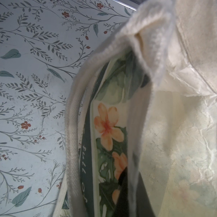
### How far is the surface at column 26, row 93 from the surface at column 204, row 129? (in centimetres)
31.9 centimetres

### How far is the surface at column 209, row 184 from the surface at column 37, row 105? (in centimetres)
32.4 centimetres

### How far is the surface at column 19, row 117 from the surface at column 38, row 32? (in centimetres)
17.5 centimetres

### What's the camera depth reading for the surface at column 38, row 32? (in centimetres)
29.8 centimetres

